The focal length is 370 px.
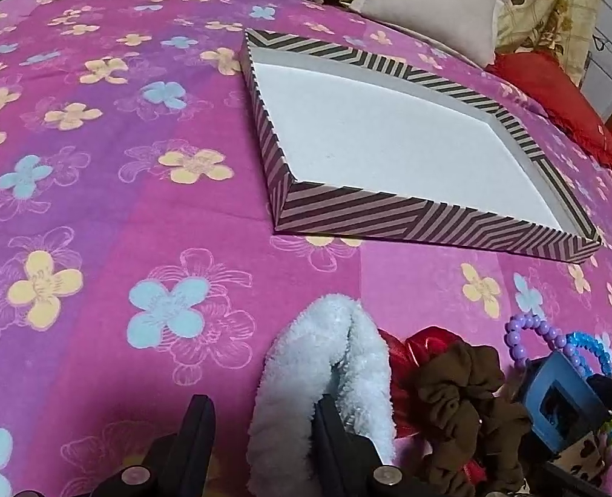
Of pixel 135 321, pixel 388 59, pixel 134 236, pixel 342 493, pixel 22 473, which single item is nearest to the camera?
pixel 342 493

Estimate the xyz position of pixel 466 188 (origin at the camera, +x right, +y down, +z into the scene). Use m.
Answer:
(0.139, -0.056, 0.301)

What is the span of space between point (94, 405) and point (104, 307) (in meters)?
0.045

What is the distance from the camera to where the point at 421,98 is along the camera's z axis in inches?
15.55

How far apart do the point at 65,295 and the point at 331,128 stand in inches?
8.84

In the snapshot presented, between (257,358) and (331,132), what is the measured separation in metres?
0.192

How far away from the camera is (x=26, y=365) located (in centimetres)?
11.8

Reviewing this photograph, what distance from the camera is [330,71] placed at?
1.157 ft

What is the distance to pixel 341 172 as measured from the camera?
0.252 m

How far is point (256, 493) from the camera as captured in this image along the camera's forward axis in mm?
100

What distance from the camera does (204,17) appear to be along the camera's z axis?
0.414 metres

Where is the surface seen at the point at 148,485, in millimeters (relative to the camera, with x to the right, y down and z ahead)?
(-34, 50, 63)

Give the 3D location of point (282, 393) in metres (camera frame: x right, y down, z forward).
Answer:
(-0.006, 0.043, 0.105)

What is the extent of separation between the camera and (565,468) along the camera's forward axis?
12.0 centimetres

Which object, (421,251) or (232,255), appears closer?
(232,255)

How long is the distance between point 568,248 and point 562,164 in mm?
324

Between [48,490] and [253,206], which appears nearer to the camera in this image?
[48,490]

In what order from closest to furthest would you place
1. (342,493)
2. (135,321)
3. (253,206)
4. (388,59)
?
(342,493) → (135,321) → (253,206) → (388,59)

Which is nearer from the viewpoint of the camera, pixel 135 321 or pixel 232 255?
pixel 135 321

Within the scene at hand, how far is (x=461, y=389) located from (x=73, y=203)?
212 millimetres

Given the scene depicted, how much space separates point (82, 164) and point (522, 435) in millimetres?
275

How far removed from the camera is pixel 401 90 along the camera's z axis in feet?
1.261

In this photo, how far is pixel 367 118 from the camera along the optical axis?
12.49 inches
